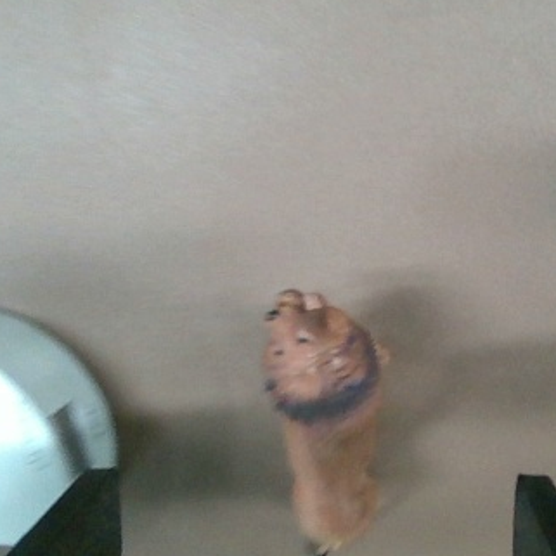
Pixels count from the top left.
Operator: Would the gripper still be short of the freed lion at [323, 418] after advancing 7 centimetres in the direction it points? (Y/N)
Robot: N
